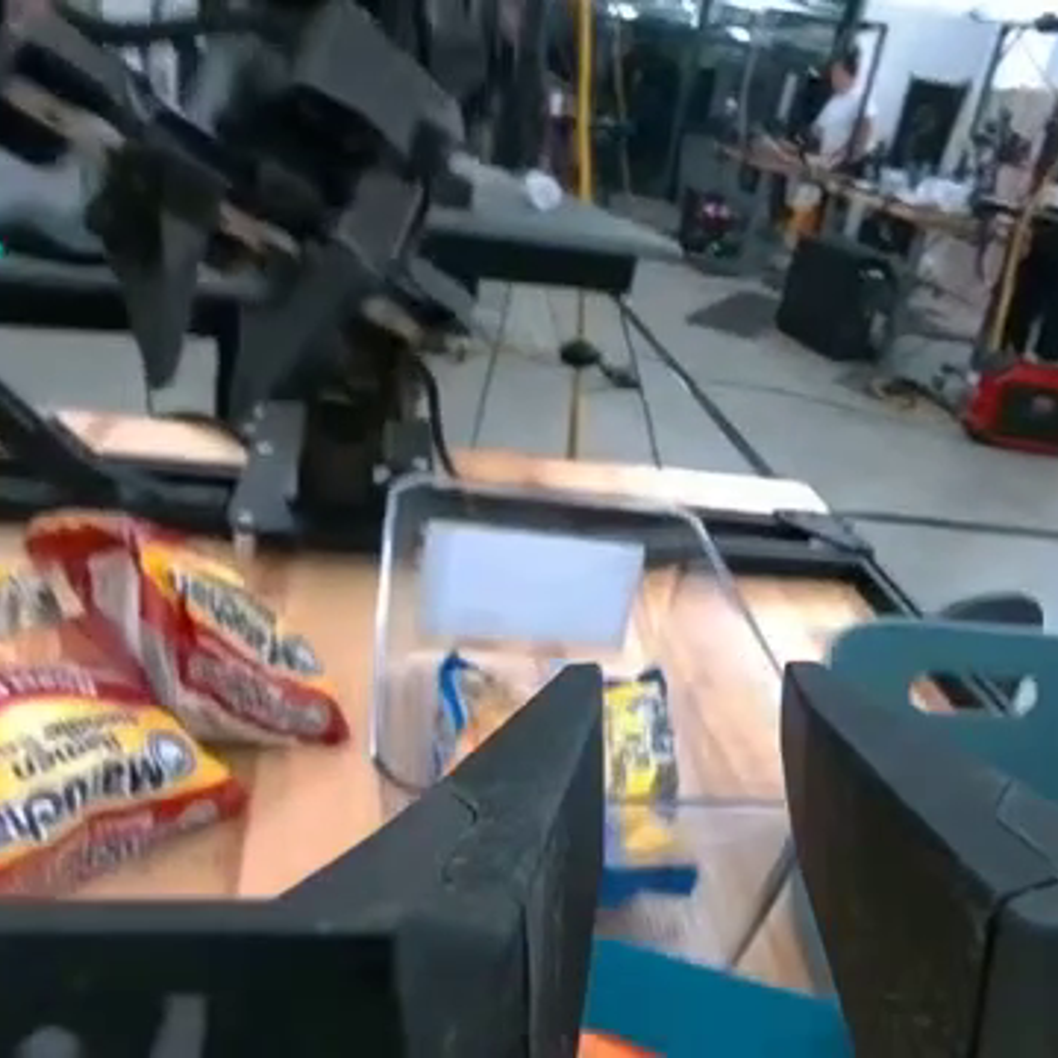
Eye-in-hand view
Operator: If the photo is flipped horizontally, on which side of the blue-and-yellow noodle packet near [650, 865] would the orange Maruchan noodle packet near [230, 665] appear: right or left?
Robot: right
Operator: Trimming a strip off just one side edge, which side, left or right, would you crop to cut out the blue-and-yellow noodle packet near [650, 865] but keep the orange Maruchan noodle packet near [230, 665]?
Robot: right
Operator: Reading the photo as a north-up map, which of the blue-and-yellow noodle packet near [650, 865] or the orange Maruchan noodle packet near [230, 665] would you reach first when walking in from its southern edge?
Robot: the blue-and-yellow noodle packet
